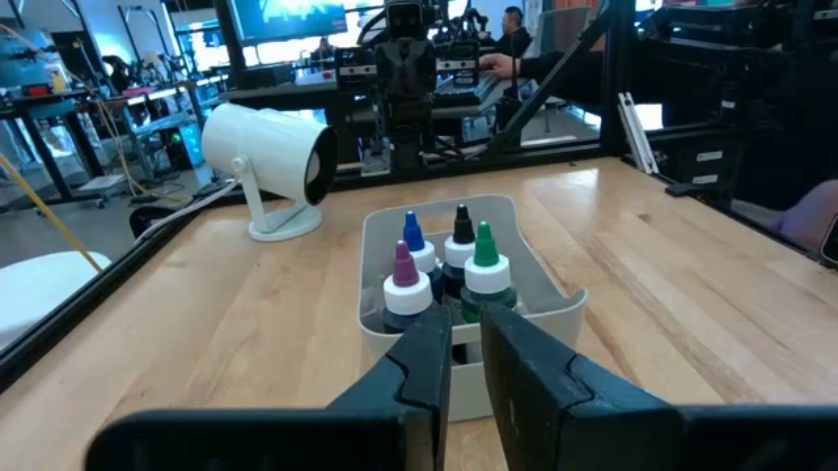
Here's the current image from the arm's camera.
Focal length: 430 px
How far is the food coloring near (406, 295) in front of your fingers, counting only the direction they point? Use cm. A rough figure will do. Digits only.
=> 12
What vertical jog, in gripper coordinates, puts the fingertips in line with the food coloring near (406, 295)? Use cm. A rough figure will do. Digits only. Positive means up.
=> -6
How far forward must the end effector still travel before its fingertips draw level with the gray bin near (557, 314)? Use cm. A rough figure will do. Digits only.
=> 12
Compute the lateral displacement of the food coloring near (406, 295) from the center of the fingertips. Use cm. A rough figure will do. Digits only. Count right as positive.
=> -2
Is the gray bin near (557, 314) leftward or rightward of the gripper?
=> right
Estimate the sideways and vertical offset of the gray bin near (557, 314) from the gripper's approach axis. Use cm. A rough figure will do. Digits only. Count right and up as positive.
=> 7, -7
